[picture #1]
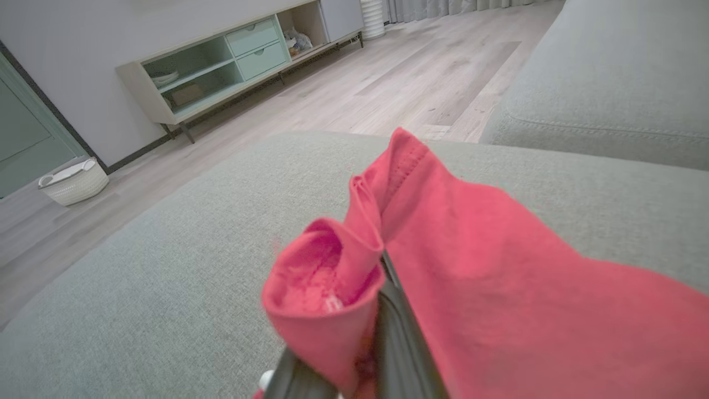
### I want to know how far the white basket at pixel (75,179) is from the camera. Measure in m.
1.46 metres

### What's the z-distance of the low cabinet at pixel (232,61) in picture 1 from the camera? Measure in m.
1.76 metres

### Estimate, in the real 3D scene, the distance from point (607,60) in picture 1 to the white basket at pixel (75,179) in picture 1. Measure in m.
2.21 metres

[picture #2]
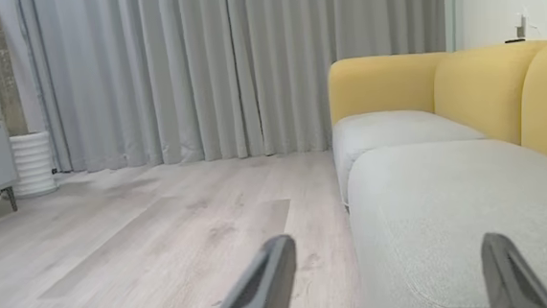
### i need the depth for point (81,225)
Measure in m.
2.34 metres

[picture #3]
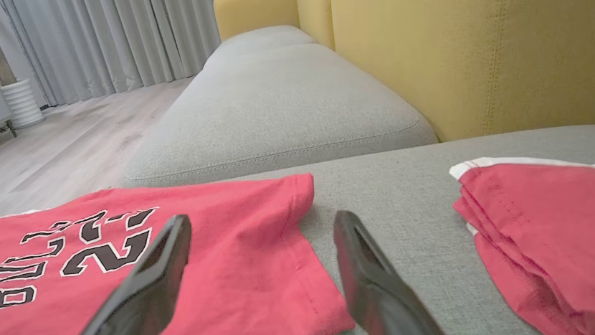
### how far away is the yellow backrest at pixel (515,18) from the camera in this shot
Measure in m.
0.48 metres

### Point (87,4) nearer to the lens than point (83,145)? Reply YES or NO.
NO

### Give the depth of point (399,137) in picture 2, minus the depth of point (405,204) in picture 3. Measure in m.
1.37 metres

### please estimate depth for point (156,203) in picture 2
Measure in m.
2.59 metres

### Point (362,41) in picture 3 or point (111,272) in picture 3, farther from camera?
point (362,41) in picture 3

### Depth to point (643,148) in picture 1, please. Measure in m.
0.30 metres

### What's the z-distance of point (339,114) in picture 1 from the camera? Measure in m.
1.47 metres

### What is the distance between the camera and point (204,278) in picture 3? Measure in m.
0.22 metres

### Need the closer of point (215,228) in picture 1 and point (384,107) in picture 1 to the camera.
point (215,228) in picture 1

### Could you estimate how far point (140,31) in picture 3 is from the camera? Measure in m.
3.32 metres

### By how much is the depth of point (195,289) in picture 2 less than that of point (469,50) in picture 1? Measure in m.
0.32 metres

